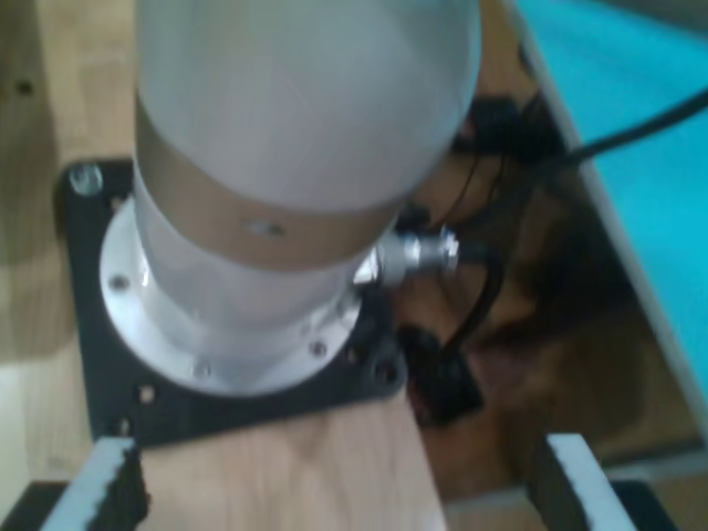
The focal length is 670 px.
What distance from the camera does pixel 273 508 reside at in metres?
0.30

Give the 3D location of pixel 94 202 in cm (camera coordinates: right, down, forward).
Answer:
(-12.5, -3.2, 32.5)

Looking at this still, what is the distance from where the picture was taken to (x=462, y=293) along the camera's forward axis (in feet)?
4.09

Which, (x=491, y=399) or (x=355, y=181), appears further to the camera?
(x=491, y=399)

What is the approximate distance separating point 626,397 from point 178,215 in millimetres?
1255

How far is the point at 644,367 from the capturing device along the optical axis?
1308 mm

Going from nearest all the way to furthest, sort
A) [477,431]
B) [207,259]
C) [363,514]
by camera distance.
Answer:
[207,259]
[363,514]
[477,431]

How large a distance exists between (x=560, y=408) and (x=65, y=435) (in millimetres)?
1064

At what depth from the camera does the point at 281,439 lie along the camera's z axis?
12.22 inches

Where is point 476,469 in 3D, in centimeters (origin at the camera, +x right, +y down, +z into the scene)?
(19.9, 32.8, 111.8)

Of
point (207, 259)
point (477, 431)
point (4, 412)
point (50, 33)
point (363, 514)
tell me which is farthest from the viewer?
point (477, 431)

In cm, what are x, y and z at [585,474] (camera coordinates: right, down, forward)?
(3.8, 3.3, 11.2)

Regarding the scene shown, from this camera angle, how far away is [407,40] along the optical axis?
12.9 cm

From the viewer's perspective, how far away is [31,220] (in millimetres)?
318

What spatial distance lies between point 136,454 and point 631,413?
128.3cm

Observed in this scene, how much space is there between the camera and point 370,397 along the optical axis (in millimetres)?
325

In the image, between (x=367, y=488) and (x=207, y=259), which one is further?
(x=367, y=488)

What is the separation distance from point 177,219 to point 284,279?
0.03 m

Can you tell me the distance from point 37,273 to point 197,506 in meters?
0.13

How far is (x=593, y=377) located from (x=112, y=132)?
43.60 inches

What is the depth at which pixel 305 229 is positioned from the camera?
0.16 m

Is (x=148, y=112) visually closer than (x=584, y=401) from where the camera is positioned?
Yes

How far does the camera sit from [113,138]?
1.143ft
